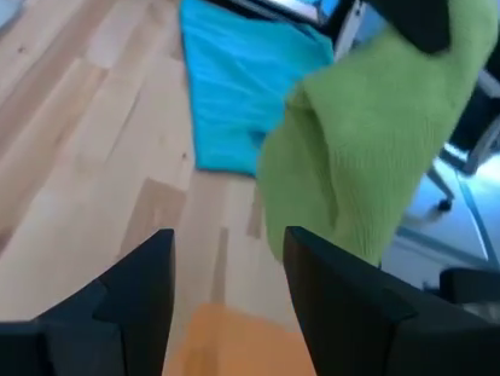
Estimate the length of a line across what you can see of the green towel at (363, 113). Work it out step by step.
Real span ~ 7.1 cm
Edges: (302, 80), (436, 154)
Span in pixels = sqrt((436 - 302)**2 + (154 - 80)**2) = 153 px
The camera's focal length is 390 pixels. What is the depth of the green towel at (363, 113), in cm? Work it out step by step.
Distance = focal length * real span / span in pixels = 390 * 7.1 / 153 = 18.1 cm
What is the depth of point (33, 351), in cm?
3.5
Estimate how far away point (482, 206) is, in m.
2.246
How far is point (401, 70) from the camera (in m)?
0.181
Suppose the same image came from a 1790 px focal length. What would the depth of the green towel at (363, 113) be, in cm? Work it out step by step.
Distance = focal length * real span / span in pixels = 1790 * 7.1 / 153 = 83.1 cm
